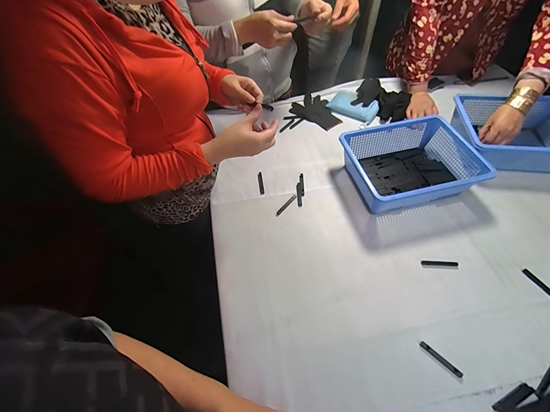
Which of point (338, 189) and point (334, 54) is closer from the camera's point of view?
point (338, 189)

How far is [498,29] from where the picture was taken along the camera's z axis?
33.39 inches

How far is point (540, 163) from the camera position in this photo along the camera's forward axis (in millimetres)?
690

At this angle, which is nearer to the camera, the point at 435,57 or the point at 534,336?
the point at 534,336

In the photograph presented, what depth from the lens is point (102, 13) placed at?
319 millimetres

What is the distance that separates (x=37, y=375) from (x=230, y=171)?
62.8 cm

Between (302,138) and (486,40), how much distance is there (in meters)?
0.71

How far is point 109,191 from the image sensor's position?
0.42 metres

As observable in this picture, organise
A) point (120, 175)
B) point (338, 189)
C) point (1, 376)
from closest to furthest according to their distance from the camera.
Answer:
point (1, 376) < point (120, 175) < point (338, 189)

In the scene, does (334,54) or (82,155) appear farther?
(334,54)

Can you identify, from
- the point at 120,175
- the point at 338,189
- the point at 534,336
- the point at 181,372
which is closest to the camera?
the point at 181,372

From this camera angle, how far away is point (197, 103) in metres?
0.48

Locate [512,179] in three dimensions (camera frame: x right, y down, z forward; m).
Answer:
(0.665, -0.076, 0.719)

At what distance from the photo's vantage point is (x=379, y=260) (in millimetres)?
591

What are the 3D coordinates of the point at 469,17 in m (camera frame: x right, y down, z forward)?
(0.595, -0.578, 0.785)

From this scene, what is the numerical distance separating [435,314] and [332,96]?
0.80 meters

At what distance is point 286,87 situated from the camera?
38.08 inches

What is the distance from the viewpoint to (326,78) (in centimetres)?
134.6

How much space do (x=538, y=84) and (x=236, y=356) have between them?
1.02 meters

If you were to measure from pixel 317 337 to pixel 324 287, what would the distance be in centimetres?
10.0

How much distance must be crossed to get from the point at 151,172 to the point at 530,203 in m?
0.91

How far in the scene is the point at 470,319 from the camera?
0.51 meters

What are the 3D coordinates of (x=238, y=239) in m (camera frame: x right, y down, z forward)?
(-0.091, 0.082, 0.638)
